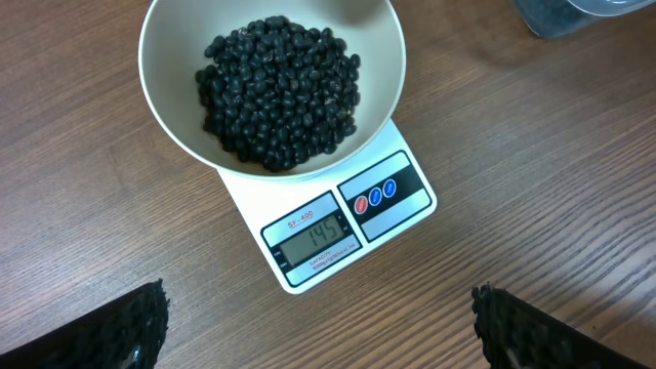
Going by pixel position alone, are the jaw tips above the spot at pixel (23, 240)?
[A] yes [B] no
B
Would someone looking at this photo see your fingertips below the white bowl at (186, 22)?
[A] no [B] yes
B
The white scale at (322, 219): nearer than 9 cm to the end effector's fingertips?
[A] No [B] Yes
A
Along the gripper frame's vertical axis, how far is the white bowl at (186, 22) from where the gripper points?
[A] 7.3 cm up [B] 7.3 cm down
A
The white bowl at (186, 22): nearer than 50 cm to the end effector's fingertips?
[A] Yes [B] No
A
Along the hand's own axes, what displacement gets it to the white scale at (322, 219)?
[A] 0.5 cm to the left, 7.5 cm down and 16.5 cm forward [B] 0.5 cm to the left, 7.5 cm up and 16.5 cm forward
A
